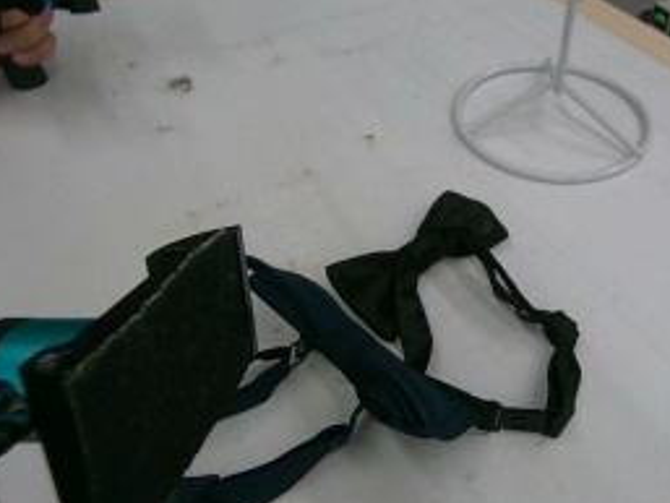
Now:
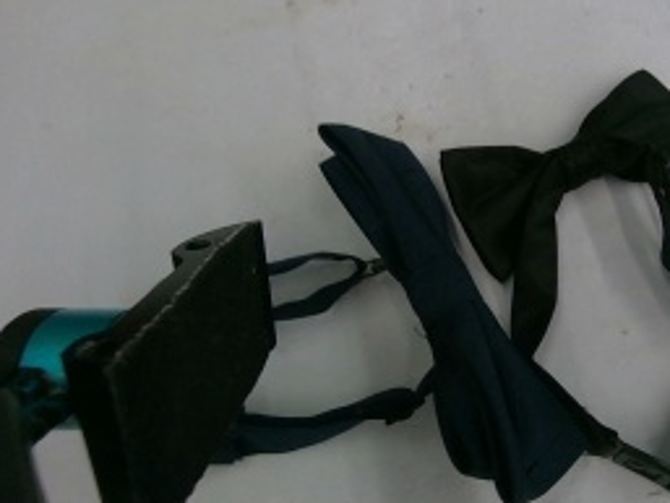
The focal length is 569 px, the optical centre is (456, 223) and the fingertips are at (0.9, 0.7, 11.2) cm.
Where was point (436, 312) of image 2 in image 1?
[347, 355]
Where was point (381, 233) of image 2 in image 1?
[297, 315]
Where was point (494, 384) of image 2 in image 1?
[401, 380]
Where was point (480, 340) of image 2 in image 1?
[383, 358]
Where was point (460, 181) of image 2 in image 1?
[343, 283]
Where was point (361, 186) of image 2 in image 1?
[275, 286]
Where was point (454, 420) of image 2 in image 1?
[382, 406]
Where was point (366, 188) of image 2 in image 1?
[279, 286]
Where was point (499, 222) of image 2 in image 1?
[376, 297]
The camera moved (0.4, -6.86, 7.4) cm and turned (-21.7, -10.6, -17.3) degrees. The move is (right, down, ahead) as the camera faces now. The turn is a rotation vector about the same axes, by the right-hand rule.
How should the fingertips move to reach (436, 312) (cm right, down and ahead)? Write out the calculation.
Match in image 1: (347, 355)
Lens distortion: small
Corrected for the turn = (347, 355) rotated by (21.7, 10.6, 17.3) degrees = (453, 117)
Shift in y = 117 - 312 = -195 px
Pixels from centre = 117 - 223 = -106 px
Depth = (focal length * move down - pixels from centre * move ahead) / shift = (569 * (-6.86) - (-106) * 7.4) / (-195) = (-3903.34 - (-784.4)) / (-195) = -3118.94 / (-195) = 16.0 cm
Right of the camera = (x - centre x) * depth / focal length = (436 - 456) * 16.0 / 569 = -0.6 cm
Down from the camera = (y - centre y) * depth / focal length = (312 - 223) * 16.0 / 569 = 2.5 cm
From the fingertips = (right, down, depth) - fingertips = (-0.6, 2.5, 16.0) - (0.9, 0.7, 11.2) = (-1.5, 1.8, 4.8) cm
Would the fingertips close on that exact spot? no
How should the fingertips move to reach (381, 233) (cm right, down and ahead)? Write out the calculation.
Match in image 1: (297, 315)
Lens distortion: small
Corrected for the turn = (297, 315) rotated by (21.7, 10.6, 17.3) degrees = (416, 64)
Shift in y = 64 - 233 = -169 px
Pixels from centre = 64 - 223 = -159 px
Depth = (focal length * move down - pixels from centre * move ahead) / shift = (569 * (-6.86) - (-159) * 7.4) / (-169) = (-3903.34 - (-1176.6)) / (-169) = -2726.74 / (-169) = 16.1 cm
Right of the camera = (x - centre x) * depth / focal length = (381 - 456) * 16.1 / 569 = -2.1 cm
Down from the camera = (y - centre y) * depth / focal length = (233 - 223) * 16.1 / 569 = 0.3 cm
From the fingertips = (right, down, depth) - fingertips = (-2.1, 0.3, 16.1) - (0.9, 0.7, 11.2) = (-3.0, -0.4, 4.9) cm
Would the fingertips close on that exact spot? no
